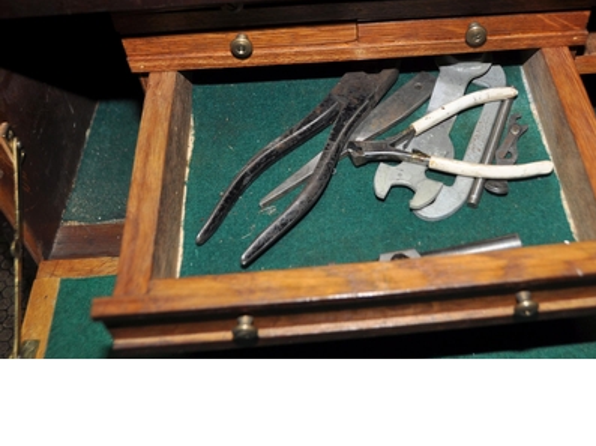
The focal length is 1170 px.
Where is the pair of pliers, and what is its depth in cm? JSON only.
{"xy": [440, 162], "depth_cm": 62.5}
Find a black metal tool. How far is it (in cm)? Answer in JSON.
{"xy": [320, 117], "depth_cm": 64.8}
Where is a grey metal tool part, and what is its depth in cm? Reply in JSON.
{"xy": [368, 126], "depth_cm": 65.0}
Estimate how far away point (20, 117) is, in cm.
67.0
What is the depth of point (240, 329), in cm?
54.4
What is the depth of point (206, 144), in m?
0.658
